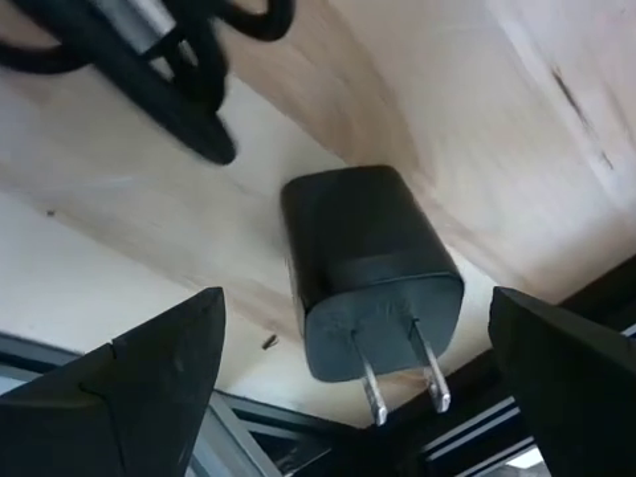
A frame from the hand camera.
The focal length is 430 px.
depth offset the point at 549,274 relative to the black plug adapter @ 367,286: 7 cm
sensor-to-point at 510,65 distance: 9 cm
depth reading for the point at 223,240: 11 cm
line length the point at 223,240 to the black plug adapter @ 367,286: 5 cm
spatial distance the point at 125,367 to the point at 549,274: 14 cm
